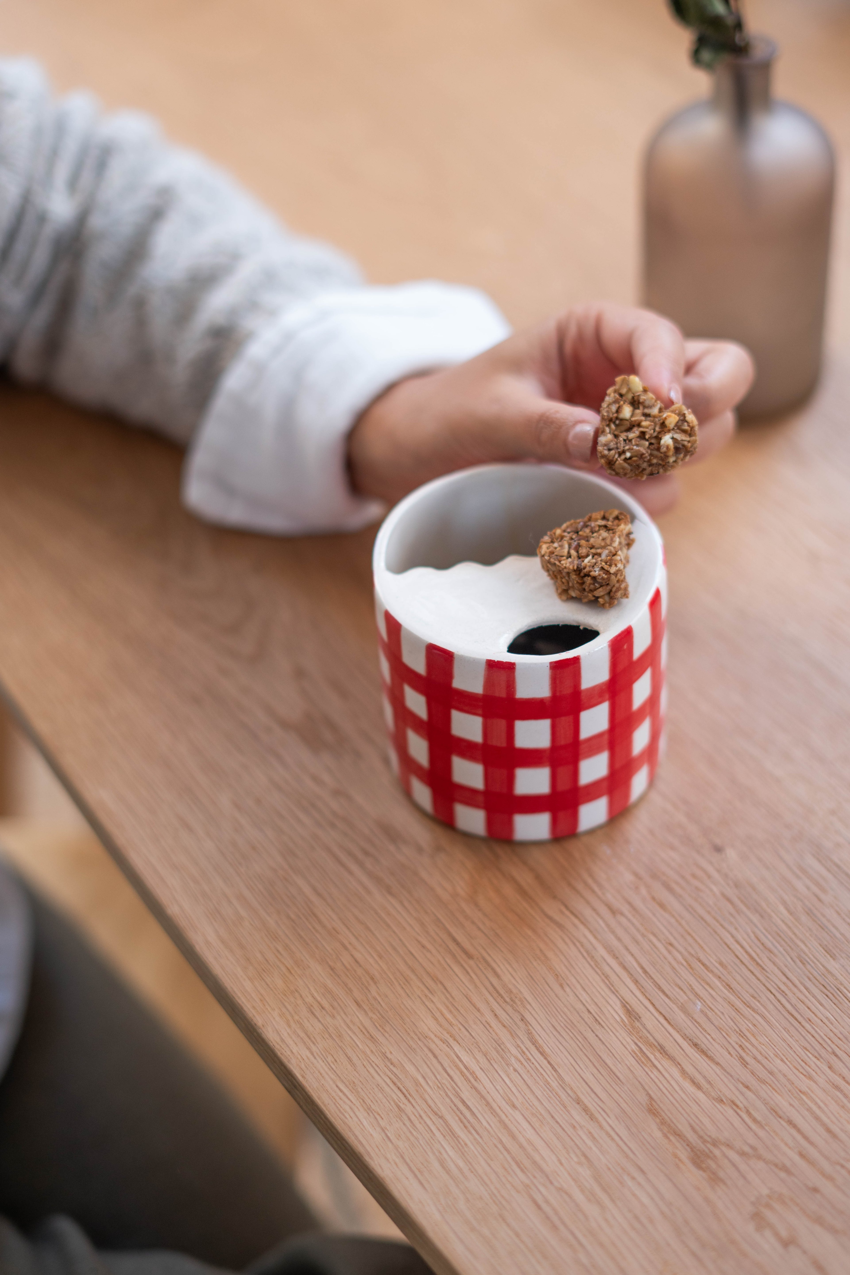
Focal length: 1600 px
Give me the depth of the red and white checkered cup. -> Depth: 17.2 in.
Depth check: is the oat cluster seen at <642, 432> in front of the white shirt cuff from the camera's point of view? True or false? -> True
Looking at this photo, what's the depth of the point at <834, 372>? -> Around 24.8 in.
Which of the point at <516, 1053> and the point at <168, 514> is at the greater distance from the camera? -> The point at <168, 514> is further away.
Does the point at <633, 978> sit beyond the 13 in mark from the camera? True or false? -> True
How far does the red and white checkered cup seen at <506, 699> sit from the white shirt cuff seen at <321, 402>? -> About 7.0 in, straight-line.
The point at <834, 372> from the oat cluster seen at <642, 432>, distance? -> Somewhere around 8.7 in.
